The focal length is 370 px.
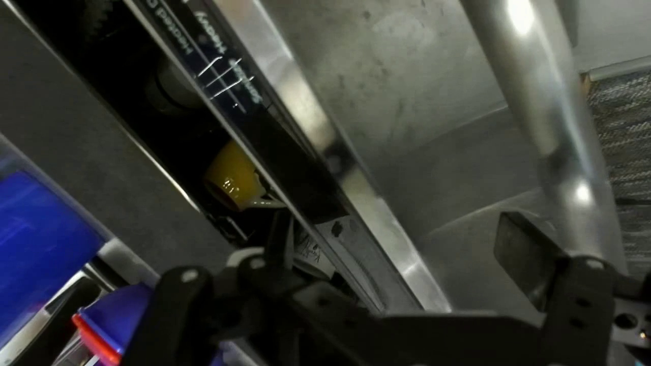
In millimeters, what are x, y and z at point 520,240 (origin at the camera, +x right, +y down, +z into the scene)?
(73, 22, 141)

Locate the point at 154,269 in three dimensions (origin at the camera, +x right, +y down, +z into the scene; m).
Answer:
(-0.091, 0.046, 0.197)

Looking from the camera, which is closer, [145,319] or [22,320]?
[145,319]

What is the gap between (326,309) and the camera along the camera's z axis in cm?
8.6

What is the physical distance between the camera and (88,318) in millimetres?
287

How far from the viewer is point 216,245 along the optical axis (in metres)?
0.220

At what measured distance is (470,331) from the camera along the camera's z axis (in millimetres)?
89

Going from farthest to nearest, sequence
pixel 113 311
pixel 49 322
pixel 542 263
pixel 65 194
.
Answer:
pixel 49 322 → pixel 113 311 → pixel 65 194 → pixel 542 263

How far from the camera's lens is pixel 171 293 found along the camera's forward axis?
0.098 meters

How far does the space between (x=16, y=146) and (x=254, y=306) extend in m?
0.138

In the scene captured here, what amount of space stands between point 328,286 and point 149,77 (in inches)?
18.78

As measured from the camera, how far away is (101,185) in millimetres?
184

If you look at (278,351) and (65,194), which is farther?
(65,194)

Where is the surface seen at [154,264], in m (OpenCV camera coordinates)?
(-0.091, 0.043, 0.197)

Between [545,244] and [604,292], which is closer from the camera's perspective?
[604,292]

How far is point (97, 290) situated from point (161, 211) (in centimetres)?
36.9

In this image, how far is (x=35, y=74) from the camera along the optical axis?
0.556 ft

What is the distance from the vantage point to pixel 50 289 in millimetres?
217

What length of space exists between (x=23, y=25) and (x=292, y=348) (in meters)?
0.184

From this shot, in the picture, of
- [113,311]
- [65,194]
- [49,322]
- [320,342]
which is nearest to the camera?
[320,342]

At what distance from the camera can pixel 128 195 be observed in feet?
0.628
